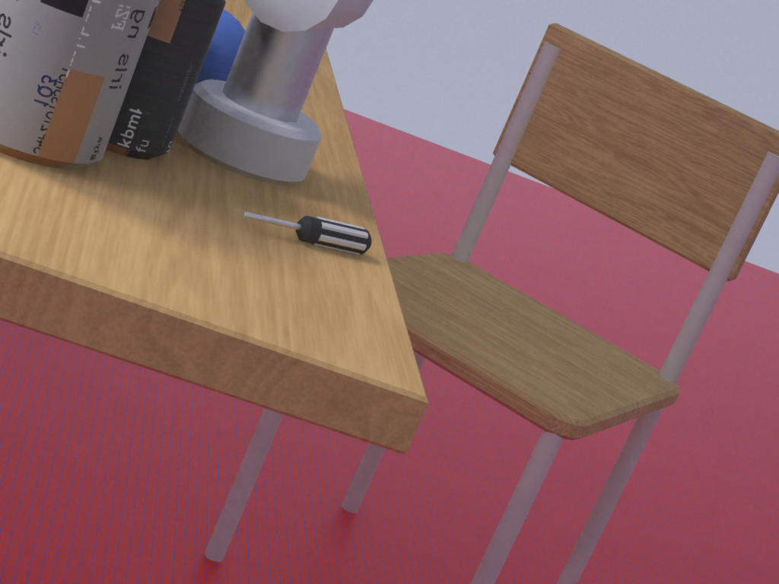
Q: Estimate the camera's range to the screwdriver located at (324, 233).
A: about 2.9 feet
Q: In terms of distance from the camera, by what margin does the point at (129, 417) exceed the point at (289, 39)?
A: about 5.6 feet
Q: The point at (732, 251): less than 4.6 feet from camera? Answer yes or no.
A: no
